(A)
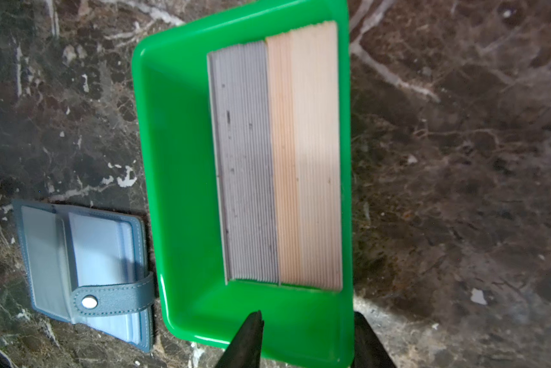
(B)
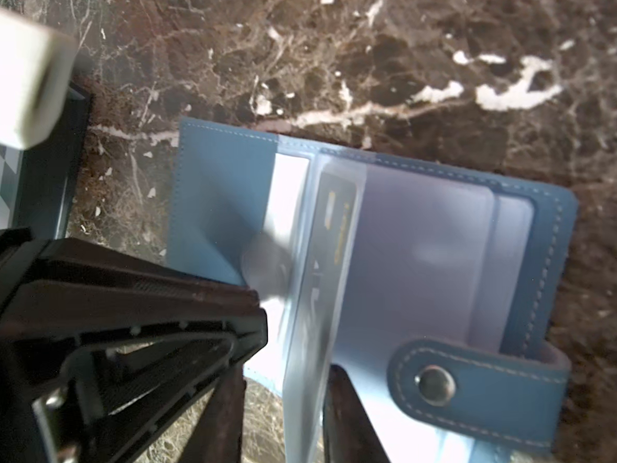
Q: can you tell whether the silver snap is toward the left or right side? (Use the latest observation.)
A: right
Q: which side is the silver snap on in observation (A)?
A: left
